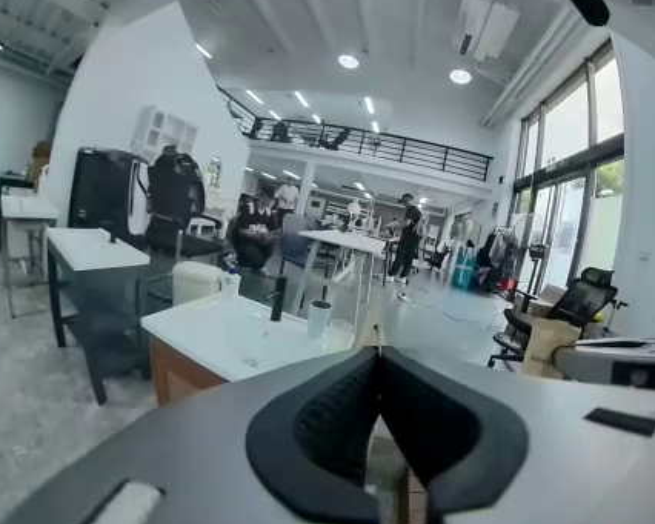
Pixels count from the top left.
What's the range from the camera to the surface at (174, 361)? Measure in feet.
2.0

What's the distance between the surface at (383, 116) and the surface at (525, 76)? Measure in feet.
12.4

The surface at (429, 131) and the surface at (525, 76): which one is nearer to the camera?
surface at (525, 76)

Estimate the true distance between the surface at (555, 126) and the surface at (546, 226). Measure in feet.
6.8

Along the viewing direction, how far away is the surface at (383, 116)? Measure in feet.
18.3

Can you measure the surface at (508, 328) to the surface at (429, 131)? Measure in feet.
17.6

